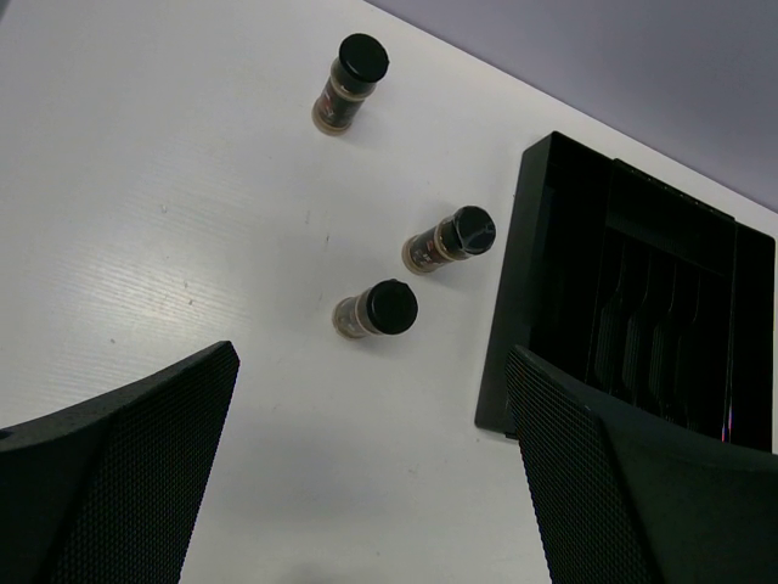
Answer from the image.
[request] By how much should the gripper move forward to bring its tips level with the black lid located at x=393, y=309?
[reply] 13.2 centimetres
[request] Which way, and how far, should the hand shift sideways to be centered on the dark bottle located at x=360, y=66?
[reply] left by 1.8 centimetres
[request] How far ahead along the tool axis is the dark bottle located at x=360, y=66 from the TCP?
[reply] 28.4 centimetres
